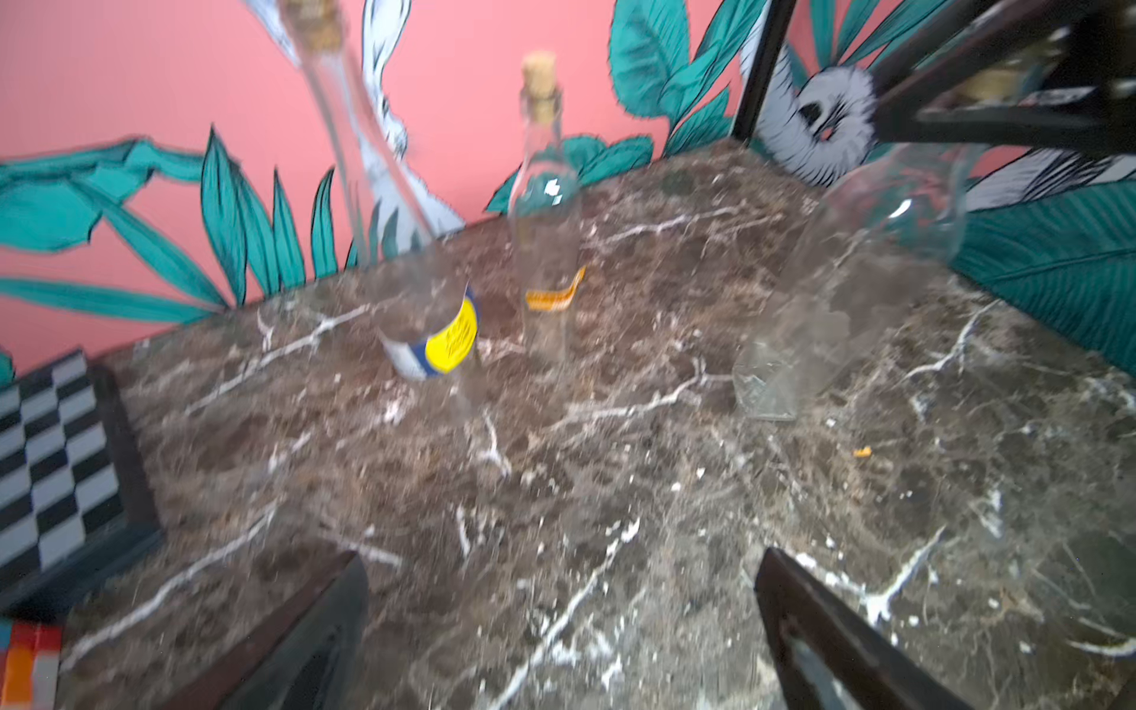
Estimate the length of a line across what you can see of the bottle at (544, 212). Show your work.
Actual size ~ 28.3 cm
Edge pixels: (535, 52), (553, 370)
Apparent size = sqrt((553 - 535)**2 + (370 - 52)**2) = 319 px
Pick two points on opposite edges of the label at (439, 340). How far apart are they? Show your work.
Actual size ~ 7.7 cm
Edge pixels: (396, 368), (478, 316)
Apparent size = sqrt((478 - 396)**2 + (368 - 316)**2) = 97 px
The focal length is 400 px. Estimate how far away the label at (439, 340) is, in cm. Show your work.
Distance from the camera = focal length * actual size / apparent size = 400 * 7.7 / 97 = 31.8 cm
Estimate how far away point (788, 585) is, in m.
0.080
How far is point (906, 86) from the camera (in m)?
0.152
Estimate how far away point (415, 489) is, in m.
0.370
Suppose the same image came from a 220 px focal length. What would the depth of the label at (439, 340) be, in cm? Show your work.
Distance from the camera = focal length * actual size / apparent size = 220 * 7.7 / 97 = 17.5 cm
